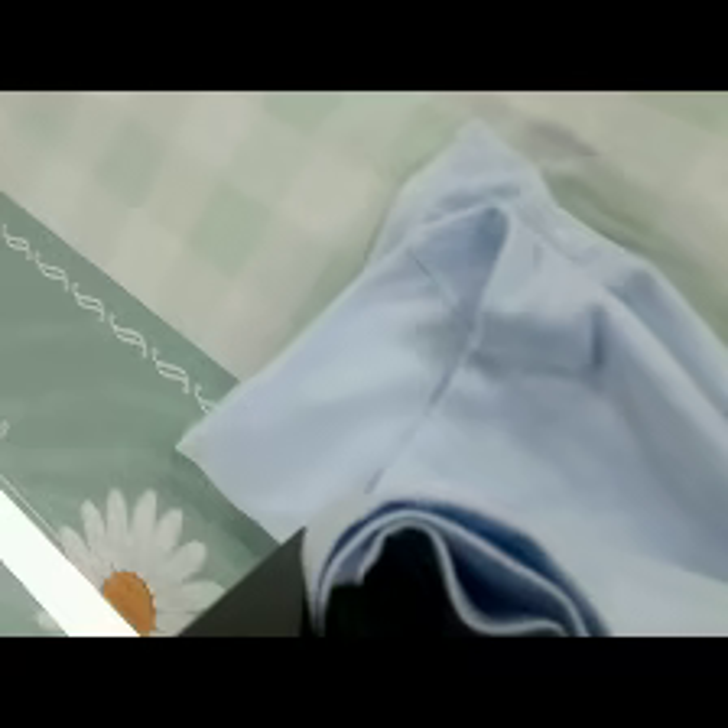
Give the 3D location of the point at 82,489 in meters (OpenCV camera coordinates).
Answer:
(-0.135, 0.049, 0.432)

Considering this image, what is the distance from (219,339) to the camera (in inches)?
15.91

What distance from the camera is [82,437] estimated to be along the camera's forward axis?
43.7cm

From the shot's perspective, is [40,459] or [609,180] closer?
[609,180]

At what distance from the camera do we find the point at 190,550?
39.6 cm

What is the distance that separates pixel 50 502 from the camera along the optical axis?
0.44 meters

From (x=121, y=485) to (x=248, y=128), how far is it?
21.1 cm

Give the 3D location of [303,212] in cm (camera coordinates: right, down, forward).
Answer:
(-0.6, -10.0, 38.7)

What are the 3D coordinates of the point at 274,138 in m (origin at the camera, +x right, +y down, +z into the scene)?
(-0.022, -0.143, 0.400)

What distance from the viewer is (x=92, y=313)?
0.45 m

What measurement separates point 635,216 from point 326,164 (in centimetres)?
15.3

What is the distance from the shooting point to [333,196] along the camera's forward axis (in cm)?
38.0

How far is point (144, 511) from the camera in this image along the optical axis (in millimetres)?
412

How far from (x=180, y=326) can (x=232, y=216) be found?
67 mm

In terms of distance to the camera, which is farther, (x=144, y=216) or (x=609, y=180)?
(x=144, y=216)

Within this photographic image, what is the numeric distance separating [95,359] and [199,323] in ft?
0.24

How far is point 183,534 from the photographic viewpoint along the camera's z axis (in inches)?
15.68

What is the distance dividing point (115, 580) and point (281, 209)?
22.3 centimetres

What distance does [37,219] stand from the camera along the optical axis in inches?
18.77

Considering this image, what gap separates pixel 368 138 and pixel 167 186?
126mm
